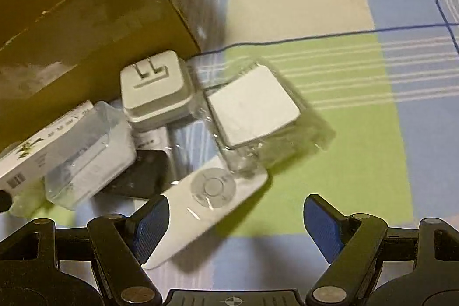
Teleop here, how wide is the white plug adapter at pixel (157, 89) so I can set the jaws (millimeters)? Answer: 61mm.
Which is farther away in this picture, the white plug adapter at pixel (157, 89) or the white remote? Answer: The white plug adapter.
how far apart the white remote at pixel (211, 191) and the white plug adapter at pixel (157, 89)
Answer in millimeters. Answer: 97mm.
